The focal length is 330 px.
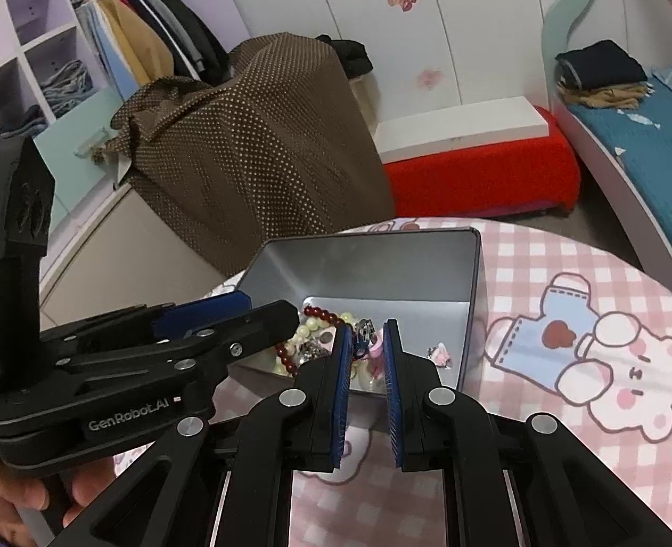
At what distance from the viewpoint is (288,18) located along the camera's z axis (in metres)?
1.02

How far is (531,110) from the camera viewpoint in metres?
0.94

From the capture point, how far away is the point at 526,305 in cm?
18.7

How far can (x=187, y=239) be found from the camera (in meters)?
0.95

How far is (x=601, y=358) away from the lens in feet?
0.46

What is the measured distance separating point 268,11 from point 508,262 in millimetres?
1367

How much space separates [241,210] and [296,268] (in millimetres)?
594

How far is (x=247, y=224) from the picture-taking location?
31.81 inches

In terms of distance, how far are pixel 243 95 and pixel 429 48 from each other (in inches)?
34.23

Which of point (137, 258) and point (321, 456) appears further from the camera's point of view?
point (137, 258)

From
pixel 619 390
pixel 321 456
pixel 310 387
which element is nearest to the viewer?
pixel 321 456

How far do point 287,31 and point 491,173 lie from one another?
976 mm

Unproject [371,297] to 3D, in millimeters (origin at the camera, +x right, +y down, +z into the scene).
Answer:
(26, 18, 241)

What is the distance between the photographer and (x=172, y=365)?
0.299 feet

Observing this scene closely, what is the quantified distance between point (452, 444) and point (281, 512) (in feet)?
0.13

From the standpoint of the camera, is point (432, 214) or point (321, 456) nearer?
point (321, 456)

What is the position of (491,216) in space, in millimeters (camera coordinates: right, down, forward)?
(580, -211, 1121)

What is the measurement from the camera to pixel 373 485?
0.15 meters

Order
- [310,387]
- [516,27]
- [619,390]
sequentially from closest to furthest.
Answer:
[310,387] → [619,390] → [516,27]

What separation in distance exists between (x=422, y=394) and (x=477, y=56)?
4.471 ft

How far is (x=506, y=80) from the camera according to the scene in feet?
3.38

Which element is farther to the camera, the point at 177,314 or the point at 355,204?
the point at 355,204

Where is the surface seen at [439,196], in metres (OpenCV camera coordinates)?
(0.365, -0.272, 1.112)
